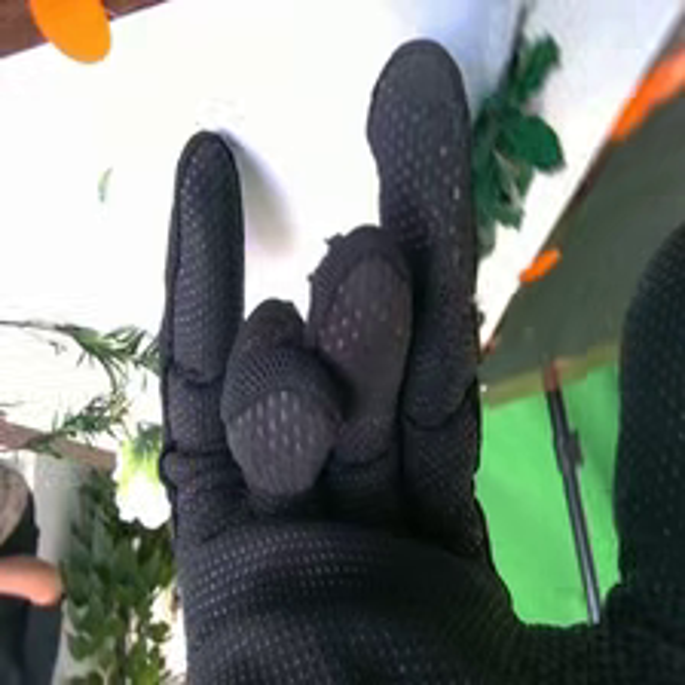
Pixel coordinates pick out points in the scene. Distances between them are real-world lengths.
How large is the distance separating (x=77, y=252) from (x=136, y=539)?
297.9 cm

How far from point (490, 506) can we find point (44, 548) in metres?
2.77

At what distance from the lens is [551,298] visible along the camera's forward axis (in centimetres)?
22.4

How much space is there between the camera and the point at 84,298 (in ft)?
0.47

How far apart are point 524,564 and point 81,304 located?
4.109ft

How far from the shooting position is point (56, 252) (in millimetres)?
123

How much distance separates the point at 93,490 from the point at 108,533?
0.765 feet

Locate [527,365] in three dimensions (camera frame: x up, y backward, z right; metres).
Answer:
(-0.013, -0.319, 0.168)

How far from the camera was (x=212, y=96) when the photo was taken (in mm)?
94

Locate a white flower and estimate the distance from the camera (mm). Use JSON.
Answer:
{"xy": [142, 493], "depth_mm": 229}

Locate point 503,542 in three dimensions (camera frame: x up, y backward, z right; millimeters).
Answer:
(-374, -1128, 516)

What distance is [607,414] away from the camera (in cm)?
123.8

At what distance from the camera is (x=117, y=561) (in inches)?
96.26

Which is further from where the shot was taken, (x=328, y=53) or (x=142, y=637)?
(x=142, y=637)

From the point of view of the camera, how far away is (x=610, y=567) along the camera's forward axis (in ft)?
3.74

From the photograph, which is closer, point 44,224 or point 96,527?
point 44,224

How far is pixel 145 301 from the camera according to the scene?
0.493 ft

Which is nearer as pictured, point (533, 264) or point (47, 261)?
point (47, 261)
